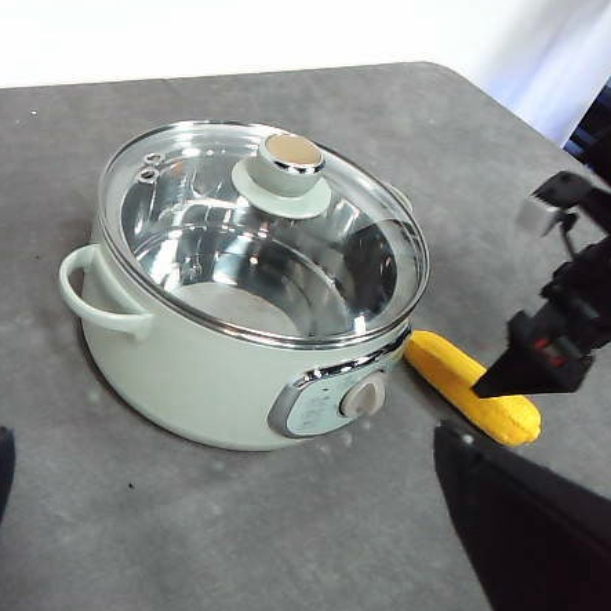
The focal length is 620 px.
- Give the horizontal offset in the image from the fingertips to the lid.
- right 0.019 meters
- If the gripper were to line up with the pot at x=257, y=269, would it shift left or right?
- right
- Find the depth of the lid.
- around 0.532 meters
- Would the pot remain out ahead of the end effector after it moves 0.17 meters forward? Write 1 for yes and 0 for no.
- 1
